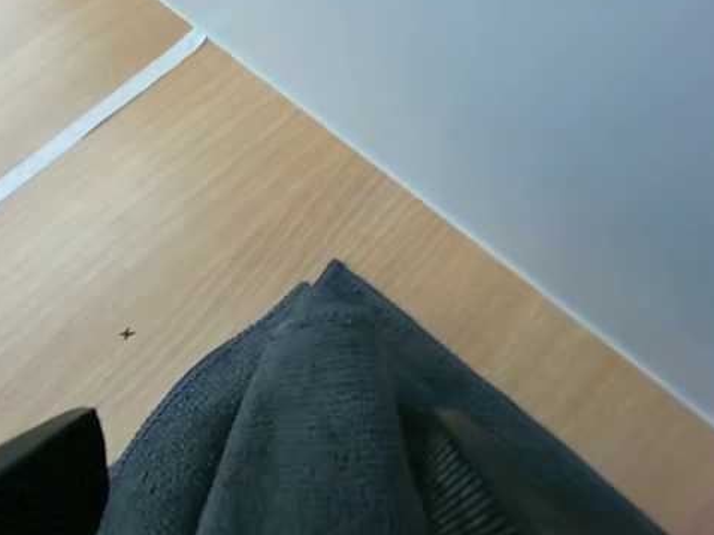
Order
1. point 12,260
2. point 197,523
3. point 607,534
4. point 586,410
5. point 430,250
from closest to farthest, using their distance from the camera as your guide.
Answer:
point 607,534
point 197,523
point 586,410
point 430,250
point 12,260

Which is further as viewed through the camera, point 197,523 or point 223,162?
point 223,162

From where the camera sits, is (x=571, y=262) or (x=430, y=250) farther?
(x=430, y=250)

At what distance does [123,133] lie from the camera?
25.9 cm

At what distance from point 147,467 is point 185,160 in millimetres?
133

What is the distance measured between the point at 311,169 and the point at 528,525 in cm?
18.3

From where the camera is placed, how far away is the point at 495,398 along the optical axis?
7.30 inches

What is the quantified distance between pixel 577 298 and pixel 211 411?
12.1 centimetres

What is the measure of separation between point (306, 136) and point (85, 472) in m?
0.171

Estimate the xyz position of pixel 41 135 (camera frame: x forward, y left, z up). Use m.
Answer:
(0.266, 0.149, 0.062)

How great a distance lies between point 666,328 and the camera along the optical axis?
0.551 feet

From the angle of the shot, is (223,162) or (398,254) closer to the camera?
(398,254)

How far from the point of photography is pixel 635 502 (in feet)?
0.551

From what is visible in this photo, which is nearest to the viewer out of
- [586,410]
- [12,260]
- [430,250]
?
[586,410]

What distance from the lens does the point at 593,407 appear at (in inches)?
7.14

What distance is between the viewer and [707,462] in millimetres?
170

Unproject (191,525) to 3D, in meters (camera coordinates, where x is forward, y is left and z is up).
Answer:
(0.156, 0.046, -0.071)

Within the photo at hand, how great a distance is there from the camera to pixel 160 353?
0.208 m

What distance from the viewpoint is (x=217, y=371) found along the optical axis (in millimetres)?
193

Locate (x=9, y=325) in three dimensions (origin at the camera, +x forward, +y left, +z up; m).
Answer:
(0.222, 0.138, -0.023)

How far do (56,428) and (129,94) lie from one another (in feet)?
0.693

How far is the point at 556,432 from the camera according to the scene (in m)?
0.179

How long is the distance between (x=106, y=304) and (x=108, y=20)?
16.4 centimetres
